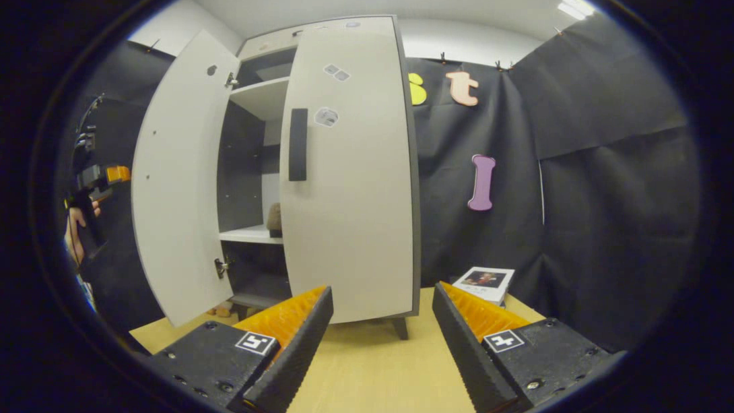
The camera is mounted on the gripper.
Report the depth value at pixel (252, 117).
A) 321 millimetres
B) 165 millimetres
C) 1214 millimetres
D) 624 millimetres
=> D
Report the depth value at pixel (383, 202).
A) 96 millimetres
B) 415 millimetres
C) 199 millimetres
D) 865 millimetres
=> B
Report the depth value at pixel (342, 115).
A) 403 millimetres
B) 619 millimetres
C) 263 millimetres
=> A
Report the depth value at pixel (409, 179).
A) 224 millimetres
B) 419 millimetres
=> B
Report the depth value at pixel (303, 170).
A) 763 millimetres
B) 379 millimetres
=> B
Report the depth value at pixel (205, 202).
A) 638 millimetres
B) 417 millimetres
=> B
